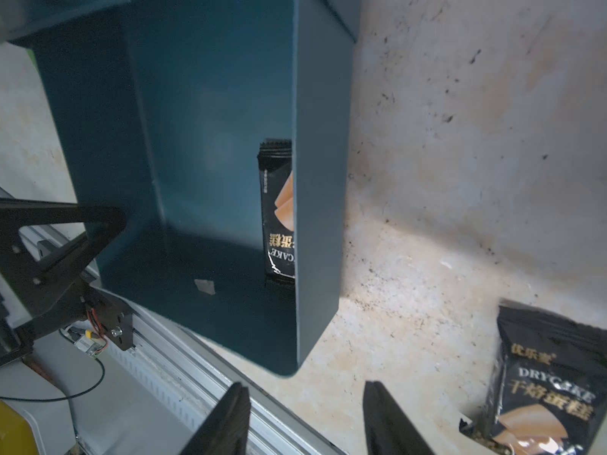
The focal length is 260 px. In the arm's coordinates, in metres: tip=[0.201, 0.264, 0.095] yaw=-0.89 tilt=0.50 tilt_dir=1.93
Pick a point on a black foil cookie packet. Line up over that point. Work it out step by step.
Black foil cookie packet: at (564, 365)
Where the gripper would land: (376, 285)
Offset right in the image ≈ 0.091 m
Offset up in the image ≈ -0.010 m
Image right, in the arm's axes = (cos(yaw), sin(yaw)) = (cos(-0.89), sin(-0.89)) = (0.629, -0.777)
Image up, in the arm's axes = (-sin(yaw), cos(yaw)) = (0.777, 0.629)
Move = offset right · image right + offset up · image up = 0.091 · (0.629, -0.777) + (-0.010) · (0.777, 0.629) = (0.049, -0.077) m
New position = tip + move = (0.201, 0.264) + (0.049, -0.077) = (0.250, 0.187) m
Length of the move = √(0.049² + (-0.077)²) = 0.091 m
Already lined up (within 0.02 m)? 0.091 ≥ 0.02, so no
